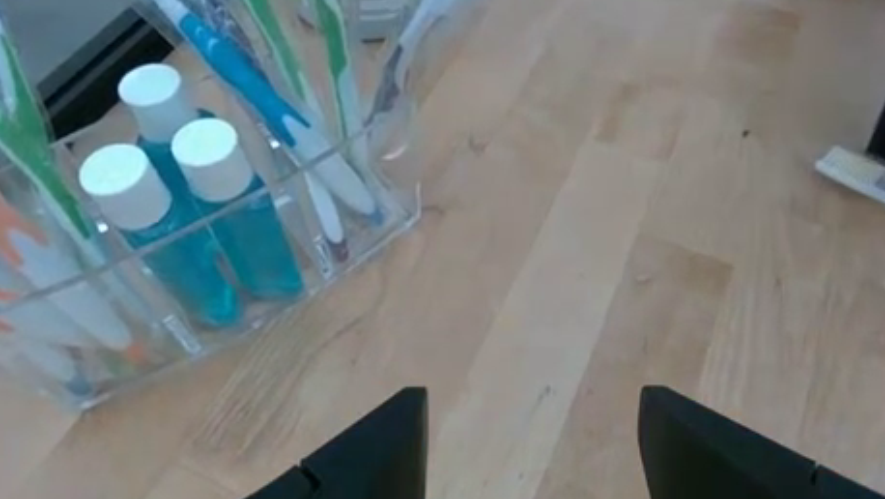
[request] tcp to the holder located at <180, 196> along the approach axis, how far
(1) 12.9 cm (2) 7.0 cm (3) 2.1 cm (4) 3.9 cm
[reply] (1) 12.9 cm
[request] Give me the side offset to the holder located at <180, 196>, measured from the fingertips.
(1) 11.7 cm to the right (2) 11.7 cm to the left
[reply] (2) 11.7 cm to the left
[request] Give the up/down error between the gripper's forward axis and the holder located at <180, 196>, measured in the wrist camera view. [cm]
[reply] 1.3 cm up
